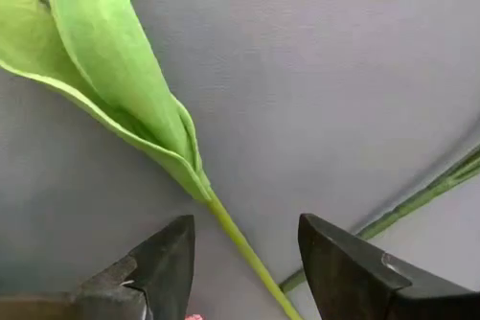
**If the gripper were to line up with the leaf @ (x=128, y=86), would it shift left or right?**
left

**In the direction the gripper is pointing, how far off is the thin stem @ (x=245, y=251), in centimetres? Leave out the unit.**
0.7

